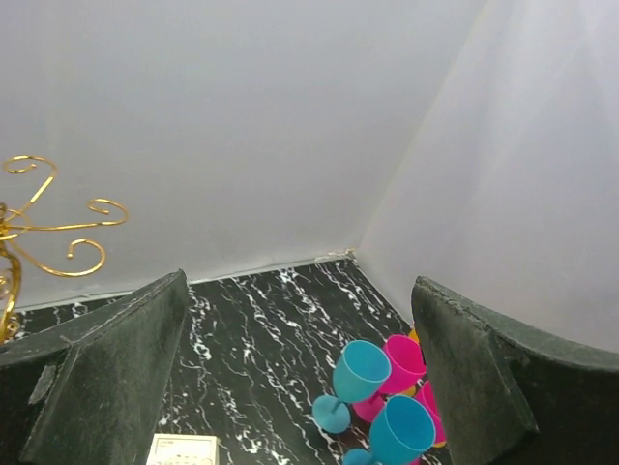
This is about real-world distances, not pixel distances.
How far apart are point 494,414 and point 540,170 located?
31.96 inches

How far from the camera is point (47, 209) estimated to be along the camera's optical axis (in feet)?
2.06

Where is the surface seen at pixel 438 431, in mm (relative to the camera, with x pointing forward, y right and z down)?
(659, 239, 344)

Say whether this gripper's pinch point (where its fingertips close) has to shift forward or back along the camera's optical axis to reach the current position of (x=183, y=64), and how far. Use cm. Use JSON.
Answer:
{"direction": "forward", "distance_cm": 45.8}

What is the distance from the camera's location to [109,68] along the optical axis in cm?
55.6

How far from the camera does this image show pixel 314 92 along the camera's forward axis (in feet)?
2.53

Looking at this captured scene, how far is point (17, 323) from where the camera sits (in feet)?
2.13

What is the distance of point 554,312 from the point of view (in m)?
0.74

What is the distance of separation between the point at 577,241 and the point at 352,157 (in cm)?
50.6

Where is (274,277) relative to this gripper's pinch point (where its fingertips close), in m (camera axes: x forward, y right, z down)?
(0.824, -0.071, 0.090)

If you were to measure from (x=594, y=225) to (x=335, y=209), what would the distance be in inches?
22.52

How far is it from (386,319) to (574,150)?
55.2 cm

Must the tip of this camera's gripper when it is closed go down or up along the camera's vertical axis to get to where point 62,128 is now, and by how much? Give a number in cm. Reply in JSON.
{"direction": "up", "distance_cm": 18.0}

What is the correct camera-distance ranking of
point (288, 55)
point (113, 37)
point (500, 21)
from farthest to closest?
point (500, 21)
point (288, 55)
point (113, 37)

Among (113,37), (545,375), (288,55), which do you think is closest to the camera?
(545,375)

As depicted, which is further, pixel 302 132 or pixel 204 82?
pixel 302 132

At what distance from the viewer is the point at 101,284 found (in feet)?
2.50

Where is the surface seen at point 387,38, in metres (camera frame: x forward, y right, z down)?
(0.781, 0.176, -0.408)

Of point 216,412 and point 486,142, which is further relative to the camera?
point 486,142

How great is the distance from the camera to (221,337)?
76.7 centimetres

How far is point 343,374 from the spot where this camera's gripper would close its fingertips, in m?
0.51

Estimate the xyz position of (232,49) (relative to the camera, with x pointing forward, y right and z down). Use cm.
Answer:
(63.4, -11.8, -31.1)

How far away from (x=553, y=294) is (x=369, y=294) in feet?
1.43

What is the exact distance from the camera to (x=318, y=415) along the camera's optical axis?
69.5 centimetres

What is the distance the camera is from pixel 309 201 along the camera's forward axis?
3.176 feet

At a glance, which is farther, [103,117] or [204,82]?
[204,82]

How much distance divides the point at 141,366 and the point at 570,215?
2.695 ft
